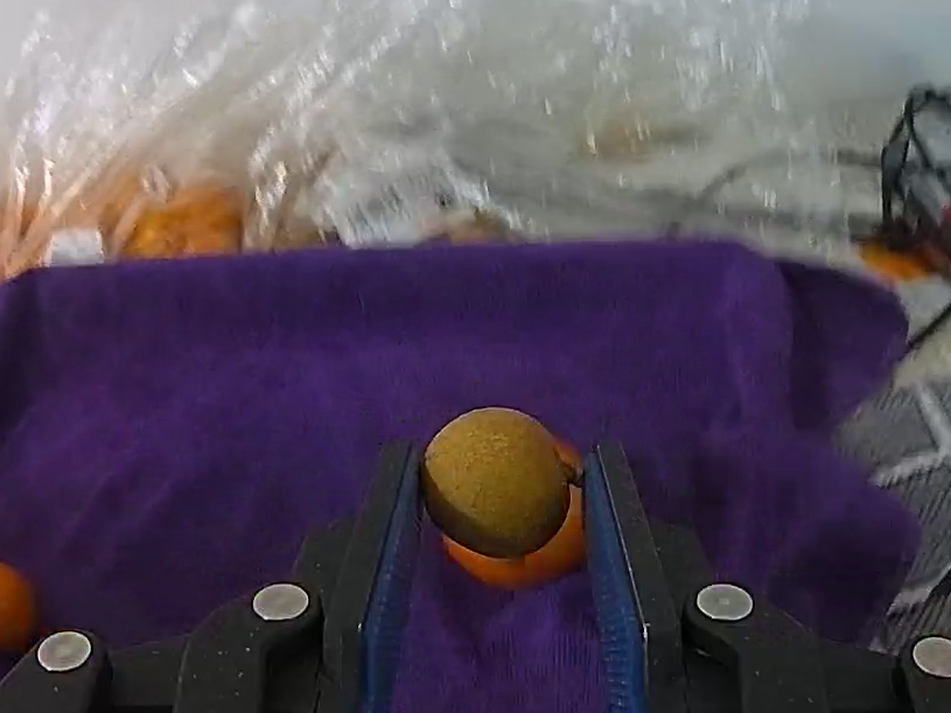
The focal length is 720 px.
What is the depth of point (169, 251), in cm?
30.6
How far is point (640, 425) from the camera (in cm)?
21.0
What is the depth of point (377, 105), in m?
0.31
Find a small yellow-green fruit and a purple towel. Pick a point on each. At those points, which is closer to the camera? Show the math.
Small yellow-green fruit: pixel (497, 476), depth ≈ 11.8 cm
Purple towel: pixel (211, 403), depth ≈ 25.4 cm
Depths: 11.8 < 25.4
Answer: small yellow-green fruit
